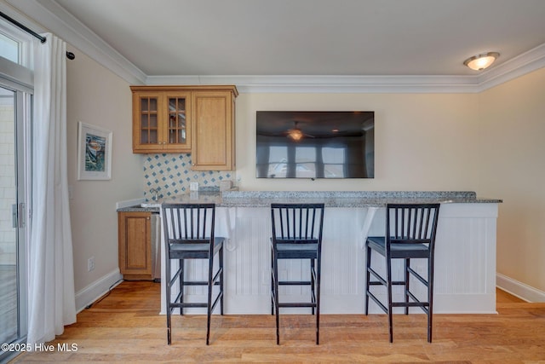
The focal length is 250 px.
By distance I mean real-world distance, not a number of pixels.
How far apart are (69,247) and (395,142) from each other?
403 cm

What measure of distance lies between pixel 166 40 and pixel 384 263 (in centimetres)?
315

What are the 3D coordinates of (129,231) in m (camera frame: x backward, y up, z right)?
(-3.08, -0.61, -1.76)

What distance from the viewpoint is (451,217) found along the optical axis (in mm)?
2320

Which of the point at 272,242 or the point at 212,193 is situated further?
the point at 212,193

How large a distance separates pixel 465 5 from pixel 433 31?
37cm

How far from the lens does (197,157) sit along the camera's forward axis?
11.3 ft

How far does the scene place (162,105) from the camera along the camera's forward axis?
11.2 ft

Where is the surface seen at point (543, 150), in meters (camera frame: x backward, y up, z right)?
(-2.76, 0.35, 3.00)

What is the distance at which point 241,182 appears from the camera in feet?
12.3

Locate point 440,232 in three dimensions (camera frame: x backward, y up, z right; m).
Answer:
(-2.33, -0.47, 1.57)

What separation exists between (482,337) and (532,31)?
2.89 m

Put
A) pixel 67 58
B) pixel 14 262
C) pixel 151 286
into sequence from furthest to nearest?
pixel 151 286
pixel 67 58
pixel 14 262

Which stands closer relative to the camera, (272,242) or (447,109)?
(272,242)

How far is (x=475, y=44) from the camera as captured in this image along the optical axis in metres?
2.67

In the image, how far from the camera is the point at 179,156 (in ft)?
12.2

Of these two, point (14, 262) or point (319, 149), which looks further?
point (319, 149)

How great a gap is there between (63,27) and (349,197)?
10.2 feet

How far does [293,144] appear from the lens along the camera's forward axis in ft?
11.9

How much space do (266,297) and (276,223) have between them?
717mm

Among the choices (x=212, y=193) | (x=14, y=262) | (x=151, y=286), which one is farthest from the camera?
(x=212, y=193)

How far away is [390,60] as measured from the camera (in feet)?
10.0

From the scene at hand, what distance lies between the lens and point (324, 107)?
146 inches
